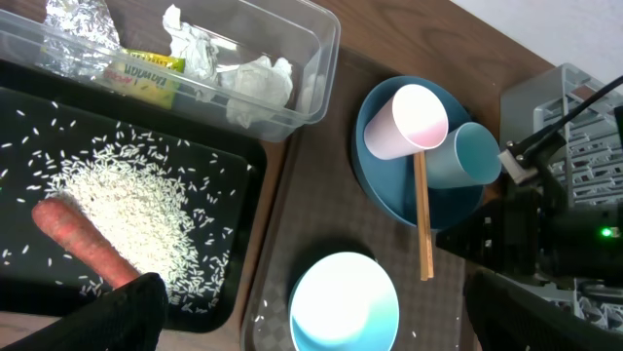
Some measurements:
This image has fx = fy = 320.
Moving the carrot only sideways to close the gap with the pink cup, does it go left or right?
right
With x increasing toward the image's left edge, which of the carrot or the pink cup has the smaller x?
the pink cup
To find the black tray at pixel (x=31, y=88) in a copy of this photo flipped top-to-bottom, should you look on the left or right?
left
If arms enter from the left and right edges of the photo and the nearer arm always does the grasp, should the right arm take the black tray at pixel (x=31, y=88)?
no
